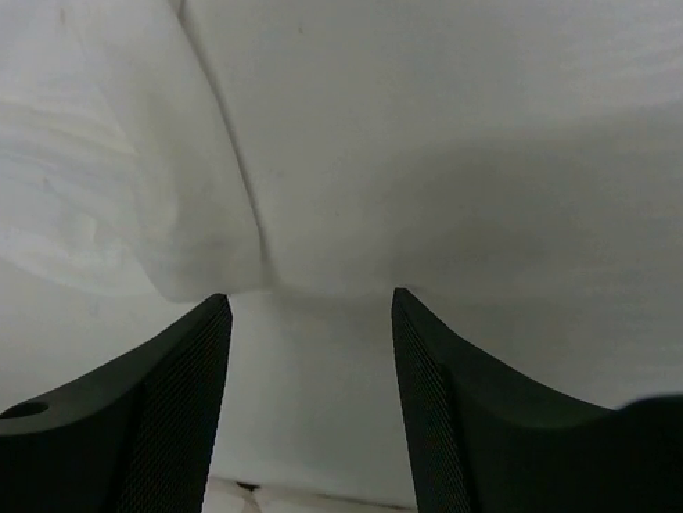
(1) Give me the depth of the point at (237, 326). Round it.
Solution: The camera is 19 cm from the point at (237, 326).
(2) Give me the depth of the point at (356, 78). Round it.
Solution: The camera is 14 cm from the point at (356, 78).
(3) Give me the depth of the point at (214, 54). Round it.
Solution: The camera is 16 cm from the point at (214, 54).
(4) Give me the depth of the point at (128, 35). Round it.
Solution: The camera is 17 cm from the point at (128, 35).
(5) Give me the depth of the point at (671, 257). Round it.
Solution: The camera is 12 cm from the point at (671, 257).
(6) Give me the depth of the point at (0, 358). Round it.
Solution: The camera is 27 cm from the point at (0, 358).
